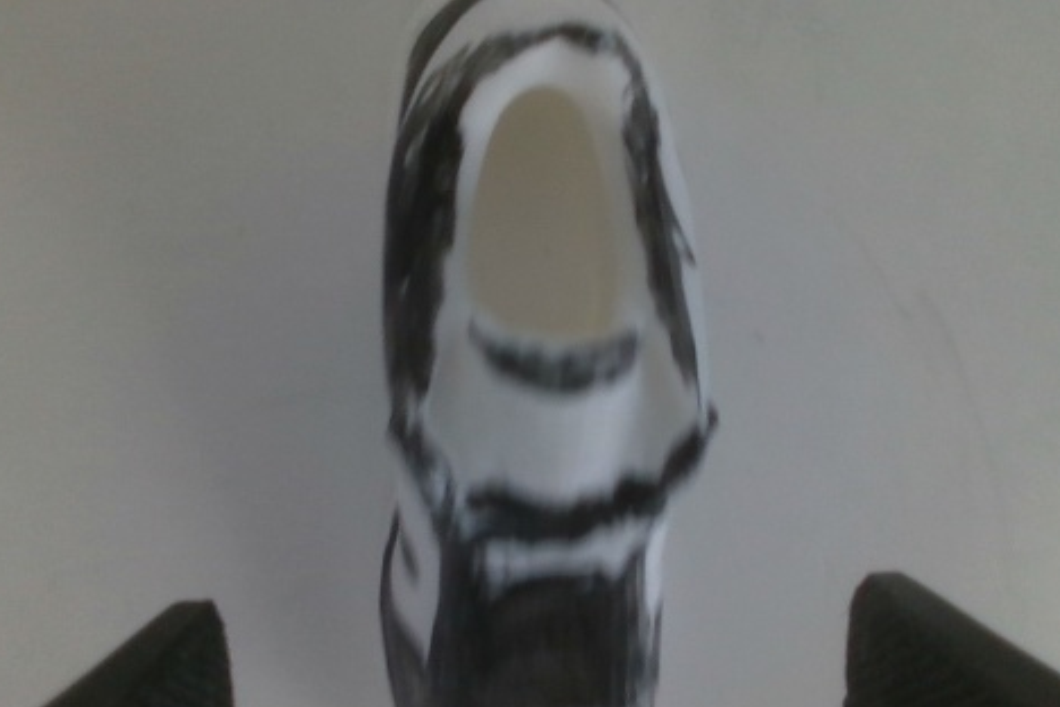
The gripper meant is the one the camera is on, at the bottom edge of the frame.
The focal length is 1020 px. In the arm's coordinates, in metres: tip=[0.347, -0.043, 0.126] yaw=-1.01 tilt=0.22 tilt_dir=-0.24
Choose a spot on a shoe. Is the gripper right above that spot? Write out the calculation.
Shoe: at (537, 452)
Where the gripper would land: (493, 541)
Offset right in the picture ~ 0.007 m
Offset up in the picture ~ 0.015 m
Picture right, in the arm's axes = (cos(yaw), sin(yaw)) = (cos(-1.01), sin(-1.01)) = (0.532, -0.847)
Picture up, in the arm's axes = (-sin(yaw), cos(yaw)) = (0.847, 0.532)
Move = offset right * picture right + offset up * picture up = 0.007 * (0.532, -0.847) + 0.015 * (0.847, 0.532) = (0.016, 0.002) m
Goal = tip + move = (0.347, -0.043) + (0.016, 0.002) = (0.363, -0.041) m
Length of the move = sqrt(0.016**2 + 0.002**2) = 0.016 m
Lined up (within 0.02 m)? 0.016 < 0.02, so yes
